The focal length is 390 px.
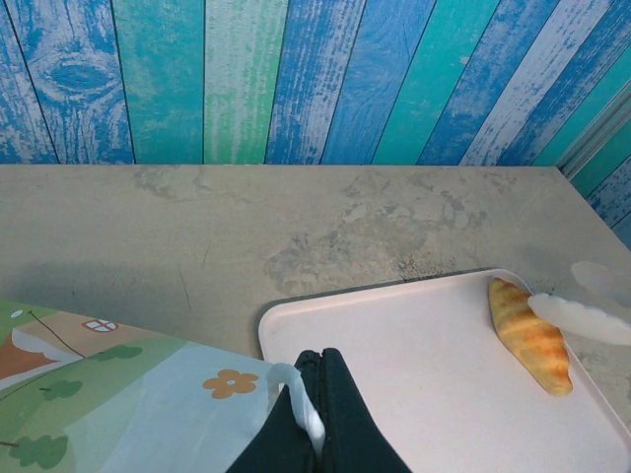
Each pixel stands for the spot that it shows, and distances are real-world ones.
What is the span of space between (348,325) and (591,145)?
26.27 inches

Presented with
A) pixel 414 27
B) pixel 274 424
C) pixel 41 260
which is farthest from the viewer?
pixel 414 27

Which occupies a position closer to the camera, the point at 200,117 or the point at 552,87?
the point at 200,117

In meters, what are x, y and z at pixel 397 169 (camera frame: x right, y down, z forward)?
(0.137, -0.114, 0.657)

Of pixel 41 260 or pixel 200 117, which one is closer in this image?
pixel 41 260

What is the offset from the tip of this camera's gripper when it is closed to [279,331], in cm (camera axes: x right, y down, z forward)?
(-4.2, 7.0, 32.4)

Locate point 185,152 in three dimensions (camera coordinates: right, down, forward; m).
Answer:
(-0.192, -0.124, 0.560)

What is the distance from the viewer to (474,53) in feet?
1.848

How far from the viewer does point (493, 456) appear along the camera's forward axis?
0.387m

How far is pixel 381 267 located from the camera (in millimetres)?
513

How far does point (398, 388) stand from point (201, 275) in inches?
9.94

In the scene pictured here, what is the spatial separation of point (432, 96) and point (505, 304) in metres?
0.335

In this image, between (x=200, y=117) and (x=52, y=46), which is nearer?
(x=52, y=46)

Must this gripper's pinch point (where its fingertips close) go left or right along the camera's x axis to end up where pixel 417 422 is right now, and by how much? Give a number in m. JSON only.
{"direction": "right", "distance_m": 0.102}

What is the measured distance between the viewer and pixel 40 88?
0.443 metres

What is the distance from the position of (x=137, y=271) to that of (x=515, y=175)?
0.671 metres

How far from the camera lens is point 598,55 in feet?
2.046

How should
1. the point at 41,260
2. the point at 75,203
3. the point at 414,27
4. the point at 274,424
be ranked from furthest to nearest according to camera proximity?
the point at 414,27, the point at 75,203, the point at 41,260, the point at 274,424

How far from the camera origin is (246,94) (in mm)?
518

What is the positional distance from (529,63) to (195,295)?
0.606m

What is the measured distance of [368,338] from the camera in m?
0.441

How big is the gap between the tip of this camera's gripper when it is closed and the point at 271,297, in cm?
35.8

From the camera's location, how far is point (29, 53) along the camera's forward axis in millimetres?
414

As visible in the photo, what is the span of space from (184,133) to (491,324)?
486 mm

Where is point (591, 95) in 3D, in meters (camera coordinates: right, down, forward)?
(0.496, -0.257, 0.689)

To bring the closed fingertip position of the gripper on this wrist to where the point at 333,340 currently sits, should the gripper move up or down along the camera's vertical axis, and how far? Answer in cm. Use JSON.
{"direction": "down", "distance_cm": 8.2}

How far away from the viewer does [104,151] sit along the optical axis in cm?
52.4
